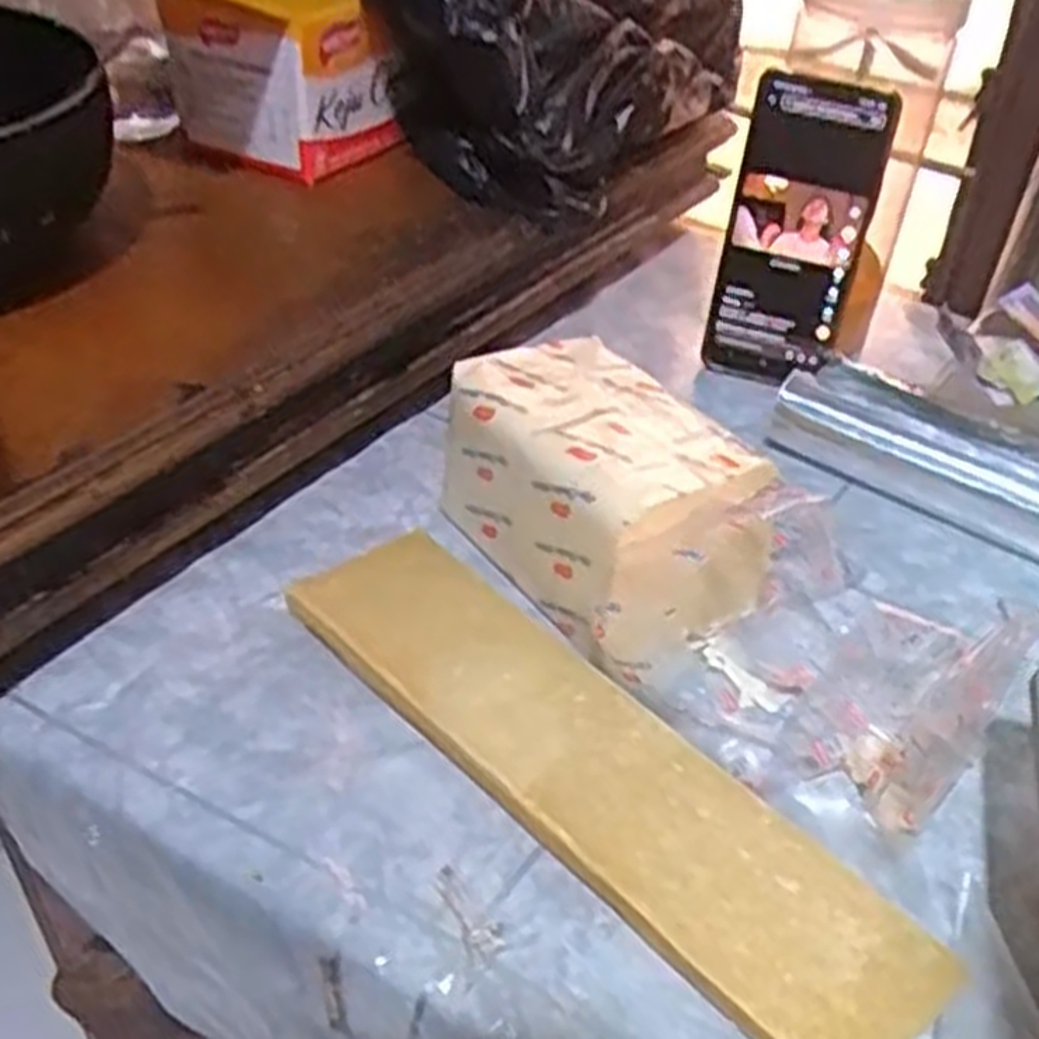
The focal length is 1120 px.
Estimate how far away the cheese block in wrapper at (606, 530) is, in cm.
49.5
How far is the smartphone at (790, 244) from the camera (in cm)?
63.4
